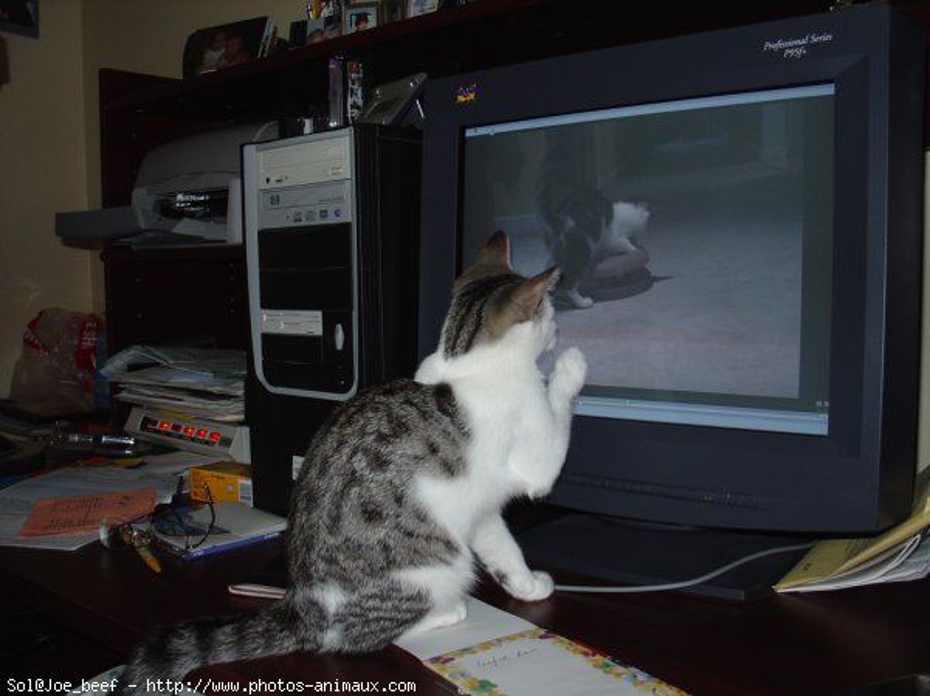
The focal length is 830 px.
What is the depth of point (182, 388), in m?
1.542
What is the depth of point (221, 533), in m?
1.134
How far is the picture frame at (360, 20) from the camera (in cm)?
148.4
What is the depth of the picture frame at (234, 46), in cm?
175.6
